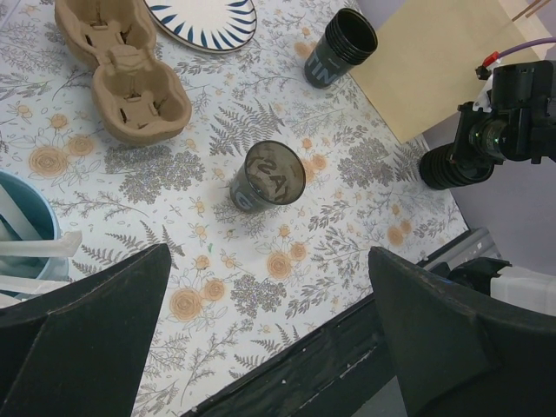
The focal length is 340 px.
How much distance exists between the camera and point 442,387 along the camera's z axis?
0.09 meters

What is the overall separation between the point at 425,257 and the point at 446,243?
8.2 cm

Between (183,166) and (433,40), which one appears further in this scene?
(433,40)

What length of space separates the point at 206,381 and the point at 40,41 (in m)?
0.48

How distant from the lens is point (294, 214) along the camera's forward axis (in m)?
0.55

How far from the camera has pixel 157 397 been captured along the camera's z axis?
0.38m

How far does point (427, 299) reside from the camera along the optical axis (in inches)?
3.63

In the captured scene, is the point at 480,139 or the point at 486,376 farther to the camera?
the point at 480,139

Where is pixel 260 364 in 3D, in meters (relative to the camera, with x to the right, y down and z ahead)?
(-0.015, 0.203, 0.451)

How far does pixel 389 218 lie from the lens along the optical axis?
2.131ft

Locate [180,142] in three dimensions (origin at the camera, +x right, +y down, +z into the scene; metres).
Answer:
(-0.131, -0.100, 0.490)

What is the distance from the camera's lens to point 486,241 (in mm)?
779

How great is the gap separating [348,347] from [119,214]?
38.4cm

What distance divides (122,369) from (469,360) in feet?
0.31

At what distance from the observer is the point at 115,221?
1.374ft

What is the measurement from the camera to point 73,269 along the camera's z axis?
1.257 feet

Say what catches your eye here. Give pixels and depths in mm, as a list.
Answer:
- cardboard carrier [122, 74]: 415 mm

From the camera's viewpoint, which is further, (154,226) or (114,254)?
(154,226)
